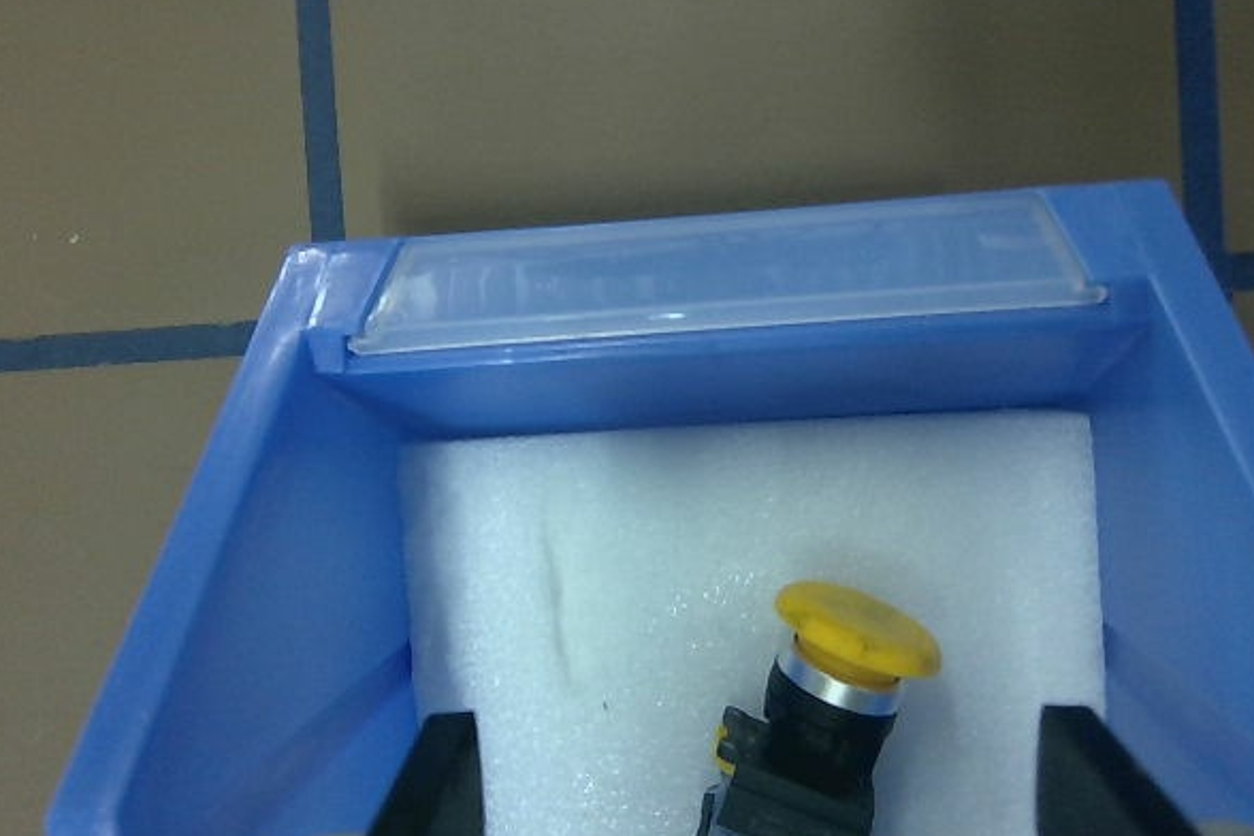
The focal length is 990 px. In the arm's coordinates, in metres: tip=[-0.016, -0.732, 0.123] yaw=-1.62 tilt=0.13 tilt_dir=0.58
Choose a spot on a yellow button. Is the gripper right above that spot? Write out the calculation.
Yellow button: at (856, 638)
Going straight down, the gripper lands at: (754, 612)
Gap right in the picture ≈ 0.021 m
Gap up in the picture ≈ 0.003 m
Picture right, in the arm's axes = (cos(yaw), sin(yaw)) = (cos(-1.62), sin(-1.62)) = (-0.049, -0.999)
Picture up, in the arm's axes = (-sin(yaw), cos(yaw)) = (0.999, -0.049)
Move = gap right · picture right + gap up · picture up = 0.021 · (-0.049, -0.999) + 0.003 · (0.999, -0.049) = (0.002, -0.021) m
Target = tip + move = (-0.016, -0.732) + (0.002, -0.021) = (-0.014, -0.753) m
Distance to move = √(0.002² + (-0.021)²) = 0.021 m
Lined up (within 0.02 m)? 0.021 ≥ 0.02, so no
